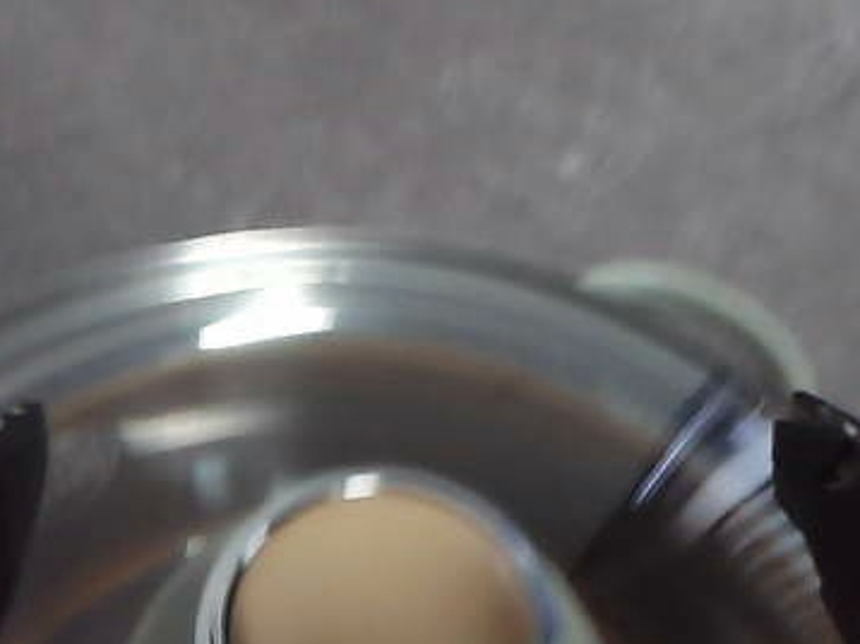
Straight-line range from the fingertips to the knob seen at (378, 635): 3.2 cm.
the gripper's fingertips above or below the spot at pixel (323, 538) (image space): Above.
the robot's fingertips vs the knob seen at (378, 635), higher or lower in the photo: Higher.
